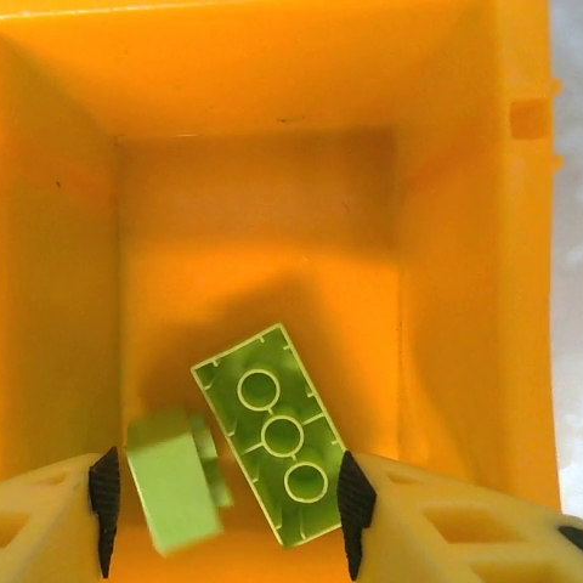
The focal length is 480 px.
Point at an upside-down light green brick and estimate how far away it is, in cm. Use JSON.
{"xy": [282, 434], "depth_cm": 15.0}
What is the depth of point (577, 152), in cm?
15.6
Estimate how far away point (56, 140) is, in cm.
12.8
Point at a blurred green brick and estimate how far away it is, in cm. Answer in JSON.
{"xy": [176, 480], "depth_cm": 14.0}
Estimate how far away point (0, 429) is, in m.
0.102
